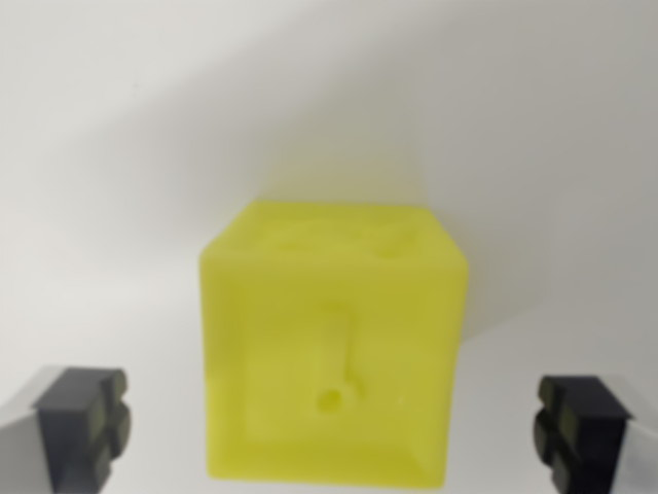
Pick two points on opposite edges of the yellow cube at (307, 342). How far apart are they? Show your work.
True span ≈ 5.0 cm
Endpoints: (205, 338), (456, 348)
Span in the image = √((456 - 205)² + (348 - 338)²) = 251 px
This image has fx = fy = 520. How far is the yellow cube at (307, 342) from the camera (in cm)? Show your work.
Depth = focal length × true span / span in the image = 520 × 5.0 / 251 = 10.4 cm
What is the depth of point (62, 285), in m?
0.16
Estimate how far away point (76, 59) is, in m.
0.14
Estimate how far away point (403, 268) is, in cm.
10.0
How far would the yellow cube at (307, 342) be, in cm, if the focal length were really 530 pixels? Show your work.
Depth = focal length × true span / span in the image = 530 × 5.0 / 251 = 10.6 cm
